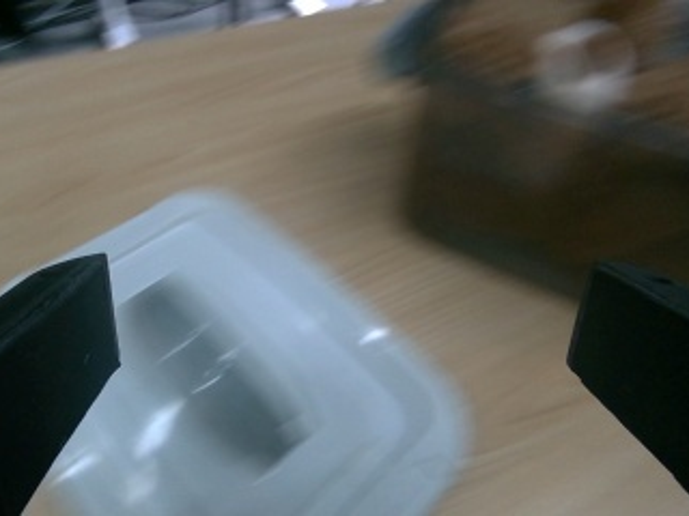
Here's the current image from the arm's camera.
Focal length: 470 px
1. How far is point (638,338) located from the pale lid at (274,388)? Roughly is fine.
about 20 cm
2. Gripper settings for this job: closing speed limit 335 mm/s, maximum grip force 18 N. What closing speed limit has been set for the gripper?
The closing speed limit is 335 mm/s.
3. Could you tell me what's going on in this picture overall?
The view is blurry and looks down at a table with a wood-like surface. A pale, translucent rounded item sits toward the lower left, and a dark brownish container with things in it stands at the upper right. Two black gripper fingers poke in from the left and right edges.
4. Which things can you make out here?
I can see a pale translucent lid or container, a brownish container with things in it, a wood-look tabletop and two black gripper fingers.
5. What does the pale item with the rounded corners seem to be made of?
It seems to be made of translucent plastic.
